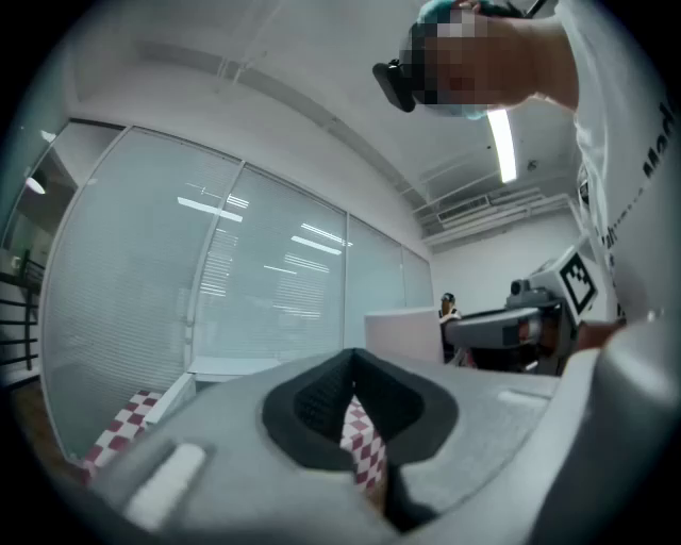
Input: So how far is the surface at (460, 226) from the surface at (241, 146)? Use m. Digits only.
Output: 3.47
Input: Estimate the camera's range to the surface at (278, 283). Use m. Digits only.
Output: 1.13
Input: Please tell me whether the surface at (364, 299) or the surface at (460, 226) is farther from the camera.
Output: surface at (460, 226)
